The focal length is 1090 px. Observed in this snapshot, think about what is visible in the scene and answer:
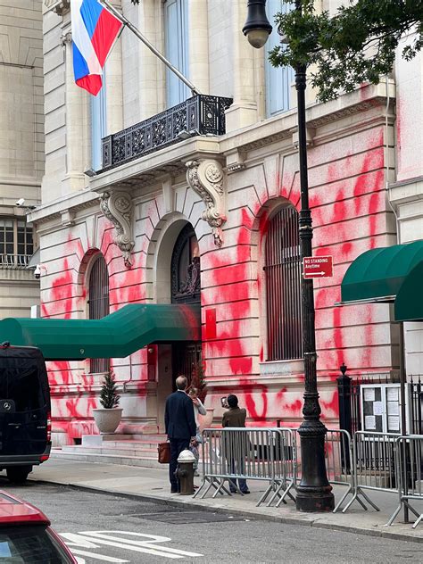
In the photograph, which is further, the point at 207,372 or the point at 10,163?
the point at 10,163

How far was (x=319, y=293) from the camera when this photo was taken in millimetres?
22828

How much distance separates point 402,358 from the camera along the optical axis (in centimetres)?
1605

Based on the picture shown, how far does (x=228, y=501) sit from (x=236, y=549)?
451 centimetres

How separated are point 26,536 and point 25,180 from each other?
1566 inches

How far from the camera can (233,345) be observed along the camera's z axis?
25.5 meters

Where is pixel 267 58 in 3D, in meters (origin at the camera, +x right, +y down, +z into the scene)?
(1.32, -5.28, 25.78)

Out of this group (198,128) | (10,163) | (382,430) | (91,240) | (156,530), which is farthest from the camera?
(10,163)

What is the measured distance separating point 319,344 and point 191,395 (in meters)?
3.30

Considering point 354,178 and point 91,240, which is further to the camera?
point 91,240

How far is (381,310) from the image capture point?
21.0 meters

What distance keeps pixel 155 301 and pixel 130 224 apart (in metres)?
2.39

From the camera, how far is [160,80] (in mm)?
29656

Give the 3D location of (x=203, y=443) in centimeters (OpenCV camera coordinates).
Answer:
(-14, 262, 1767)

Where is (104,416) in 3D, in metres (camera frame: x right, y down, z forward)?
(-2.82, 3.55, 28.83)

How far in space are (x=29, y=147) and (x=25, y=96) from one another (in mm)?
2046

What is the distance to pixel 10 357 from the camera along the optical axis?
20453 millimetres

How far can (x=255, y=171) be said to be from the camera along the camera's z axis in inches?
986

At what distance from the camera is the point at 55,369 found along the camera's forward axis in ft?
112

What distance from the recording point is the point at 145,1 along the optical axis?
2978 centimetres

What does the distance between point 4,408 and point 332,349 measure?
266 inches

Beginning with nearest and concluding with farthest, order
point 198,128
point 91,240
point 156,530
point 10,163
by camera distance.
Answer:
point 156,530
point 198,128
point 91,240
point 10,163

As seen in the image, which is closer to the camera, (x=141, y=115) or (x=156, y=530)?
(x=156, y=530)
